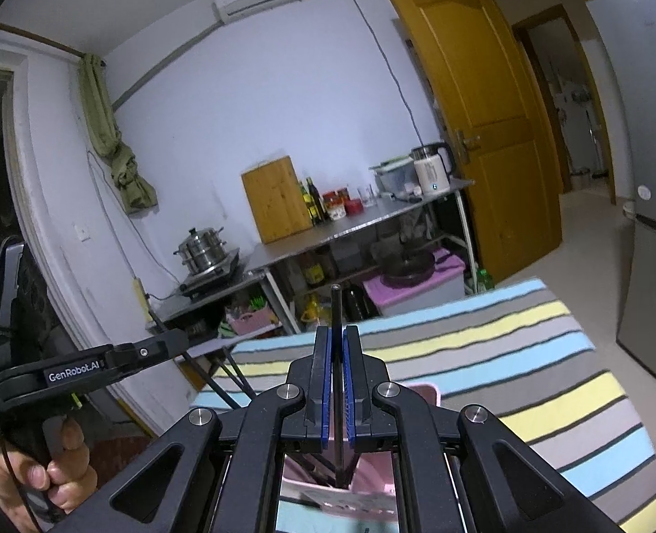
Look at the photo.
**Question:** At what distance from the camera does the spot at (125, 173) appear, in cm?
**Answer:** ~128.9 centimetres

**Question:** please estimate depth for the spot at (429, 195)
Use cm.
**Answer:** ~123.8 centimetres

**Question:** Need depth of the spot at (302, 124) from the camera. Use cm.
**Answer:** ~149.4 centimetres

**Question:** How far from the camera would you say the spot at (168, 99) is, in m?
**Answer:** ~1.329 metres

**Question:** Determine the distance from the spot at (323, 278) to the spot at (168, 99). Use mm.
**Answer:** ~1512 millimetres

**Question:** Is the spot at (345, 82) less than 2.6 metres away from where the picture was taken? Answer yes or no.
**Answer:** yes

